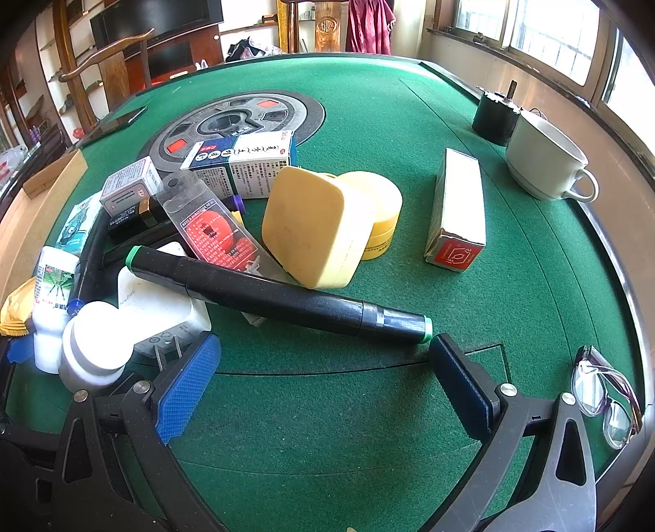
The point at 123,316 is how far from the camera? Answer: 0.092 metres.
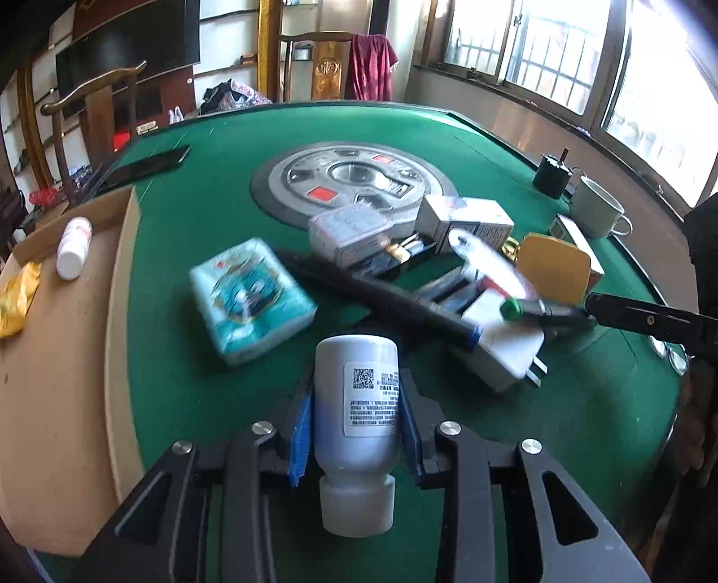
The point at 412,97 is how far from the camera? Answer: 1.592 metres.
